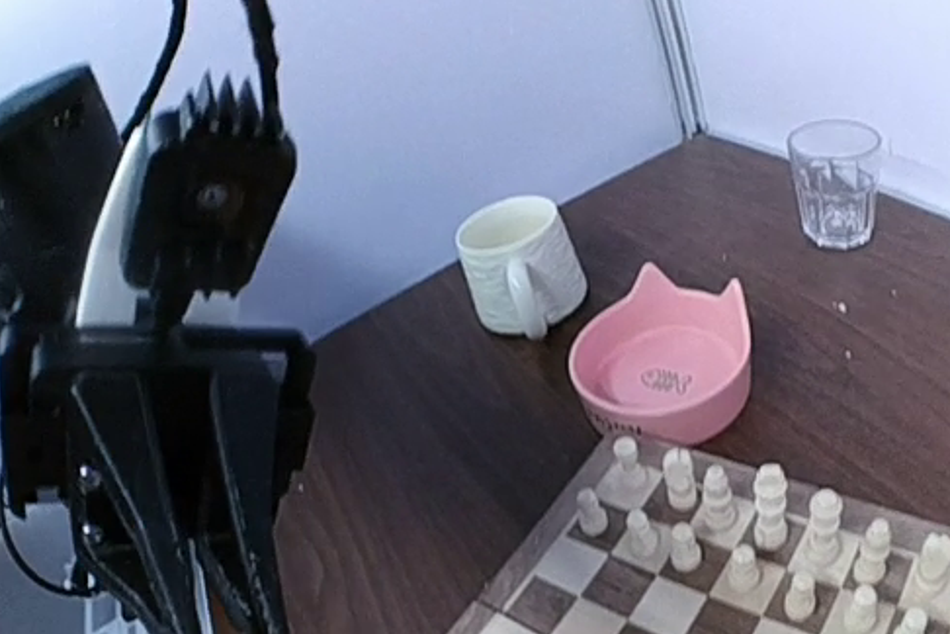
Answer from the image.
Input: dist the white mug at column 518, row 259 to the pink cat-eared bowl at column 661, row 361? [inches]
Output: 5.4 inches
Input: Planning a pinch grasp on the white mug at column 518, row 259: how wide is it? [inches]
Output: 3.7 inches
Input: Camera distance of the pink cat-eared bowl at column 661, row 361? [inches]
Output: 18.7 inches
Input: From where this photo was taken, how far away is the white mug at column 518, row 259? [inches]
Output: 20.5 inches
